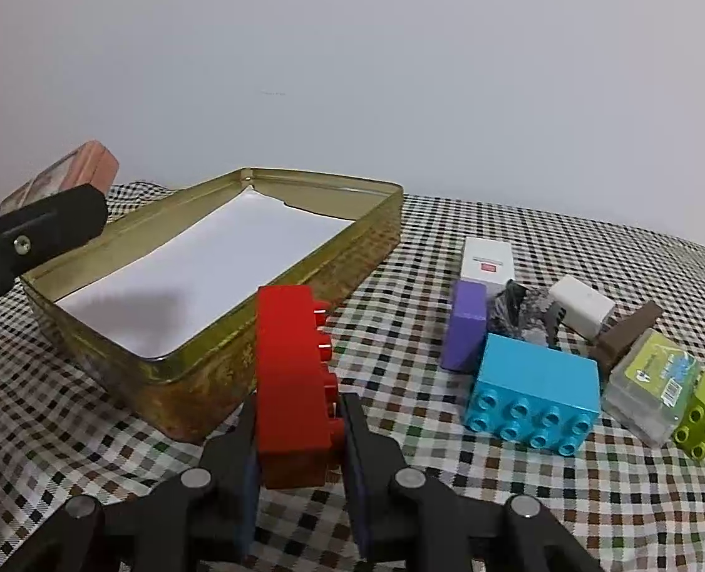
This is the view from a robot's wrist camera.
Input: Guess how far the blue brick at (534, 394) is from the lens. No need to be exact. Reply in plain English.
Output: Approximately 133 mm.
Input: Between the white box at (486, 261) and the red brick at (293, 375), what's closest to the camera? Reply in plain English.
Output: The red brick, I think.
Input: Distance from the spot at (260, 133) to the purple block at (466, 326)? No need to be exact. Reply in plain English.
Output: About 365 mm apart.
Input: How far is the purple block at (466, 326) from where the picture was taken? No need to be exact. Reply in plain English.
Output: It's roughly 170 mm from the lens.
